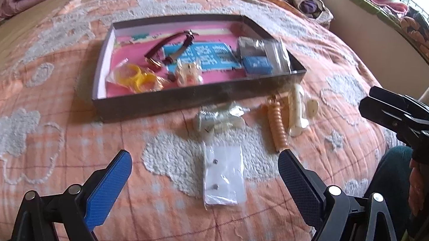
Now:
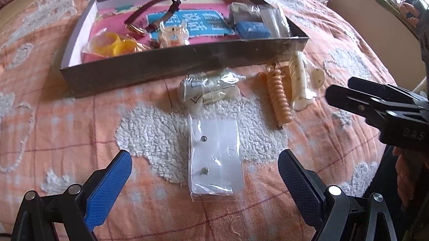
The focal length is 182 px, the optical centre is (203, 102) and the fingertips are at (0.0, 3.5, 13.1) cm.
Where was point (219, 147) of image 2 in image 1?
[227, 168]
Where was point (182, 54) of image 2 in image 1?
[197, 91]
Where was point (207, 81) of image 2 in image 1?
[218, 115]
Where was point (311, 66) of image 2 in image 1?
[307, 96]
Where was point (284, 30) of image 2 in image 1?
[285, 64]
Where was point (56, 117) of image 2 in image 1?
[85, 139]
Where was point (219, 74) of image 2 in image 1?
[227, 108]
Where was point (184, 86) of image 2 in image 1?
[199, 119]
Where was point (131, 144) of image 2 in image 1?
[156, 165]
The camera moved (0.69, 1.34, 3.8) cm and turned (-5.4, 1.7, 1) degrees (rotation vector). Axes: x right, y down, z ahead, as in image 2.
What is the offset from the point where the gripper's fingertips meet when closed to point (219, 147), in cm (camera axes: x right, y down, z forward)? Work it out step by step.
In image 1: (227, 168)
Lens distortion: small
Without the rotation = (227, 168) rotated by (5.4, -1.7, -1) degrees = (222, 149)
Parallax in x = 222 − 219 = 3 px, too small to triangulate
Estimated depth ≈ 14.3 cm
Right of the camera = (x − centre x) × depth / focal length = (219 − 203) × 14.3 / 182 = 1.3 cm
Down from the camera = (y − centre y) × depth / focal length = (147 − 102) × 14.3 / 182 = 3.5 cm
From the fingertips = (right, down, depth) − fingertips = (1.3, 3.5, 14.3) − (0.0, 3.5, 13.1) = (1.3, 0.0, 1.2) cm
Between the fingers? maybe
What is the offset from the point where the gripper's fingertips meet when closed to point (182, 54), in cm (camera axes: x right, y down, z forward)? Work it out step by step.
In image 1: (197, 91)
Lens distortion: small
Without the rotation = (197, 91) rotated by (5.4, -1.7, -1) degrees = (191, 74)
Parallax in y = 74 − 54 = 20 px
Pixels from centre = 74 − 102 = -28 px
Depth = (focal length × move down − pixels from centre × move ahead) / parallax = (182 × 1.34 − (-28) × 3.8) / 20 = (243.88 − (-106.4)) / 20 = 350.28 / 20 = 17.5 cm
Right of the camera = (x − centre x) × depth / focal length = (182 − 203) × 17.5 / 182 = -2.0 cm
Down from the camera = (y − centre y) × depth / focal length = (54 − 102) × 17.5 / 182 = -4.6 cm
From the fingertips = (right, down, depth) − fingertips = (-2.0, -4.6, 17.5) − (0.0, 3.5, 13.1) = (-2.0, -8.1, 4.4) cm
Between the fingers? no
